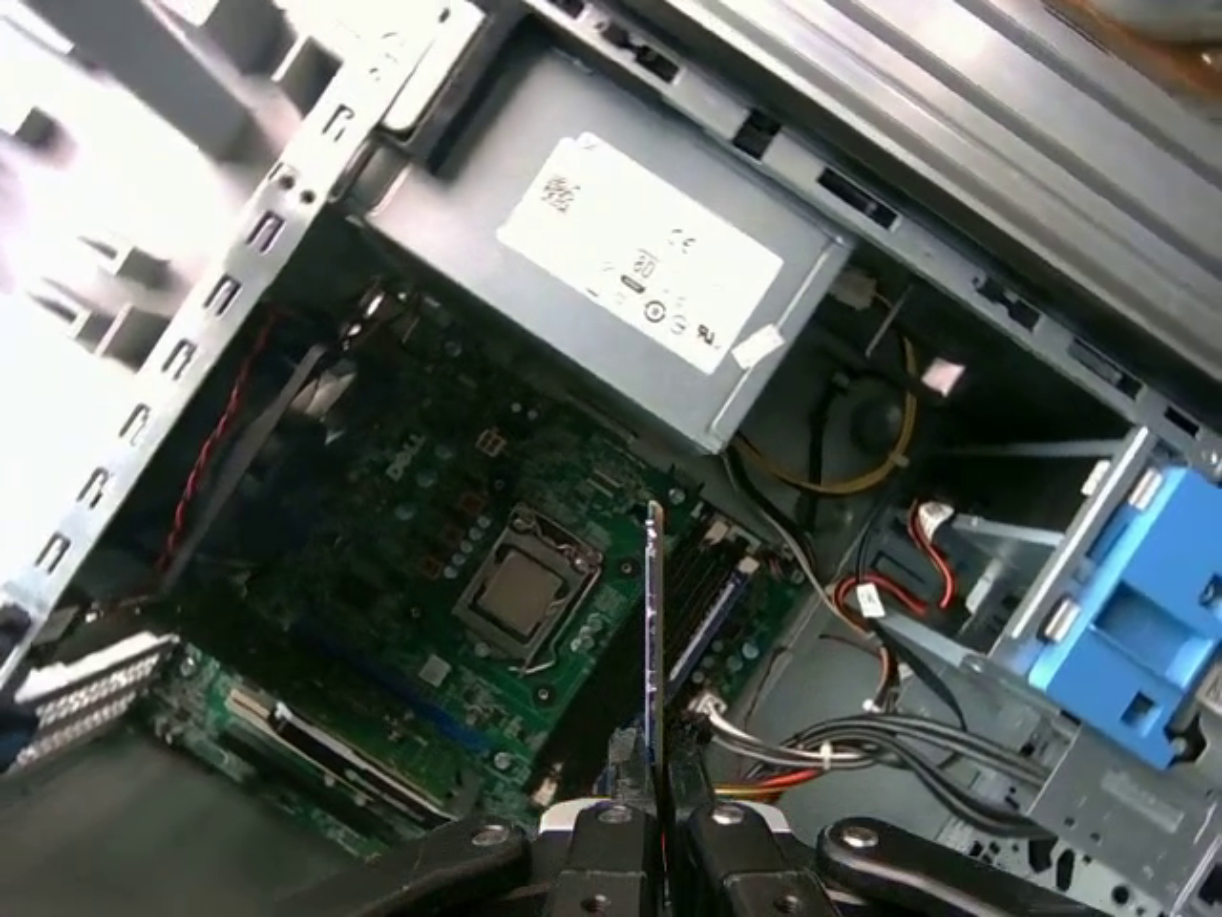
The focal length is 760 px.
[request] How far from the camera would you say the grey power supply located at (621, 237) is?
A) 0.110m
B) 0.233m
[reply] B)
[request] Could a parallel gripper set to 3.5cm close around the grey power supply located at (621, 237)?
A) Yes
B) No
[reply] B)
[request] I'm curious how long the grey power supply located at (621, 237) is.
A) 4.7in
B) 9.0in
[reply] A)
